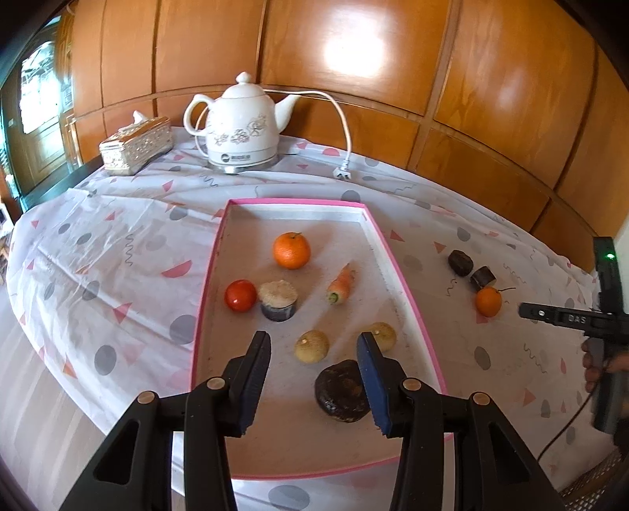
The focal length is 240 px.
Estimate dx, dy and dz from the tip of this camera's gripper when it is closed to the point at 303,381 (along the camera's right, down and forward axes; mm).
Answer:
(-7, 52, 50)

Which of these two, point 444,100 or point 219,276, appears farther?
point 444,100

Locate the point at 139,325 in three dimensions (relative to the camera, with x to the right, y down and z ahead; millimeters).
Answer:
(-168, 51, 187)

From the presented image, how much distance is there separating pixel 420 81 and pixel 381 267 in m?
0.406

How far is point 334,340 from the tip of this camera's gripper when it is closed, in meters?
0.085

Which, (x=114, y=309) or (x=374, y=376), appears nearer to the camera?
(x=374, y=376)

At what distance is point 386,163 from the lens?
0.469 m

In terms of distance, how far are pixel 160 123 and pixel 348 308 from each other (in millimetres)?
602

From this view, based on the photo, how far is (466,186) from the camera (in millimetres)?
450

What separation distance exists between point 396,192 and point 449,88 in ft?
0.874

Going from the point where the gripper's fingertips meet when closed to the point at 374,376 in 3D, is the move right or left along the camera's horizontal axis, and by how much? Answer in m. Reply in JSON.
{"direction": "right", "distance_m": 0.024}

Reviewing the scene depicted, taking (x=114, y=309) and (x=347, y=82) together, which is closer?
(x=114, y=309)

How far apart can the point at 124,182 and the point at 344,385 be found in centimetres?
54.3

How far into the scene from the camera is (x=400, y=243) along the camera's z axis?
0.331m

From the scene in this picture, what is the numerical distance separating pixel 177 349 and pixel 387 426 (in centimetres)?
18.6

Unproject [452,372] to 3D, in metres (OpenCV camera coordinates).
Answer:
(0.142, 0.100, 0.202)

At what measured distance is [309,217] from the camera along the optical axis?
1.069ft

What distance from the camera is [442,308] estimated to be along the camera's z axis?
10.27 inches

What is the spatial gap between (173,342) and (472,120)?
0.617 metres

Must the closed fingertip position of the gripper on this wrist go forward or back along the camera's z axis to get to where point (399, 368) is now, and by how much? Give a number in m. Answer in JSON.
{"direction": "back", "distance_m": 0.044}

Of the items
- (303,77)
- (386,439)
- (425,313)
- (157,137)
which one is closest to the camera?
(386,439)

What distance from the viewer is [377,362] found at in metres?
0.090

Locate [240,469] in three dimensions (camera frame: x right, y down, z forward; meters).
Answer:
(-0.052, 0.139, 0.124)

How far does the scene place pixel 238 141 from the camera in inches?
14.67

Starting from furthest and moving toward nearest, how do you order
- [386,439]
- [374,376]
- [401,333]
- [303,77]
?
1. [303,77]
2. [401,333]
3. [386,439]
4. [374,376]

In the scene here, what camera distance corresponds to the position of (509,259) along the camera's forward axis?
364 mm

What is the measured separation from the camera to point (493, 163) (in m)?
0.388
